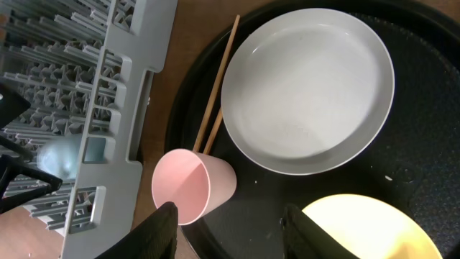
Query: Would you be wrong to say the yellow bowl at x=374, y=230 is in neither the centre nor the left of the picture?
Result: no
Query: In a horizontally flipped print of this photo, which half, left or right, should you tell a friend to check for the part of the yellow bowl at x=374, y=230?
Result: left
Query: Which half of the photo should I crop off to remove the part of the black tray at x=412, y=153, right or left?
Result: right
